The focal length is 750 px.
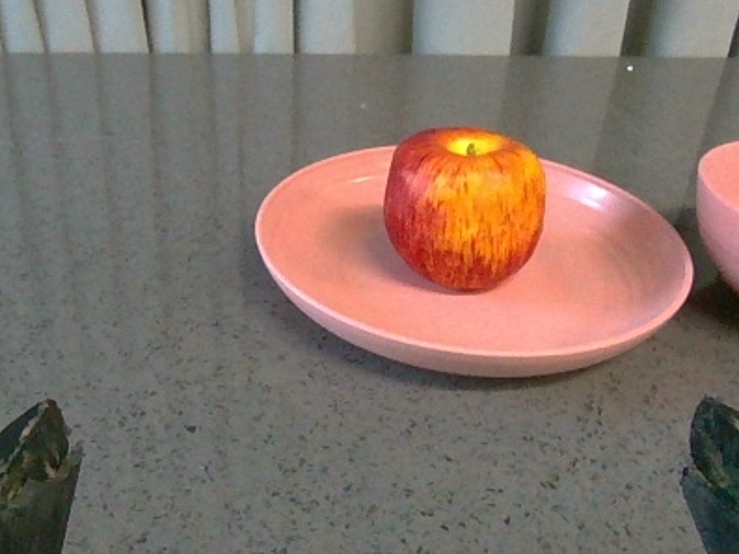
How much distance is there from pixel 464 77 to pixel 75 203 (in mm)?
380

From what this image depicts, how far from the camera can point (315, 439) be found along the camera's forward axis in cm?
26.2

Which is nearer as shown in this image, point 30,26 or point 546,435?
point 546,435

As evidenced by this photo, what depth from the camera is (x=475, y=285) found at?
1.083ft

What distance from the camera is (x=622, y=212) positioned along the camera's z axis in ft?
1.234

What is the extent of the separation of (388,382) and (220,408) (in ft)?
0.214

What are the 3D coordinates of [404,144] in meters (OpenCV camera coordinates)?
(0.015, -0.060, 0.333)

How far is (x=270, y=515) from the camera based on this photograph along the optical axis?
23.2cm

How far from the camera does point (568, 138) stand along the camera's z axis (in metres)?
0.541

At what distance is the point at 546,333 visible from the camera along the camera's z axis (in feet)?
1.047

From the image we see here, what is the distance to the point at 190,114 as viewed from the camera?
55.3cm

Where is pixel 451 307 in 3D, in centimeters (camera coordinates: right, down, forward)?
(3.5, 1.3, 33.1)

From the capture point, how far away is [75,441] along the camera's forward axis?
0.831ft

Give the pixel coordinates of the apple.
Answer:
(466, 209)

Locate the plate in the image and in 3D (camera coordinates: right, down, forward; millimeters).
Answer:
[337,281], at (-15, 2, 343)

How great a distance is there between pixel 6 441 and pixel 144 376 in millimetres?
208

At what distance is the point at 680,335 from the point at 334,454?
6.58 inches

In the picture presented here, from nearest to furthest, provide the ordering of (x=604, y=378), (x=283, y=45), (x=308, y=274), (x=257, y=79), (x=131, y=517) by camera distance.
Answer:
(x=131, y=517), (x=604, y=378), (x=308, y=274), (x=257, y=79), (x=283, y=45)

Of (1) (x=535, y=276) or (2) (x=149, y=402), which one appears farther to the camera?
(1) (x=535, y=276)
